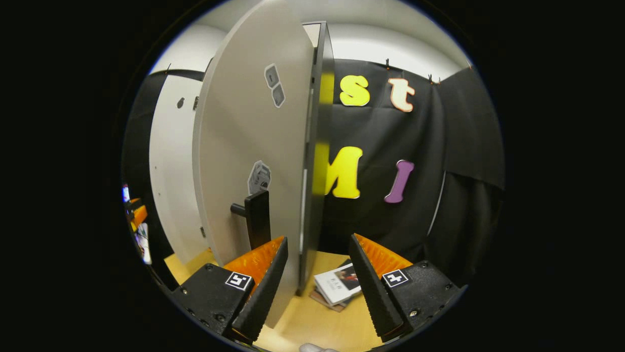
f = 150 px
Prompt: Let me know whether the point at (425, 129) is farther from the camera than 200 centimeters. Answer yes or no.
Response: no

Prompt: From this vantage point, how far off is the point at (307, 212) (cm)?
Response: 34.9 centimeters

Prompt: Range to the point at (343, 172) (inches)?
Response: 32.4 inches

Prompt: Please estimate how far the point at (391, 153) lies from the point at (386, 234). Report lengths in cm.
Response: 57.3 centimeters

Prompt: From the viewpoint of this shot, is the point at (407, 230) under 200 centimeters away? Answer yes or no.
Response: yes

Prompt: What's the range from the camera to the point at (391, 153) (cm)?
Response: 75.3 centimeters

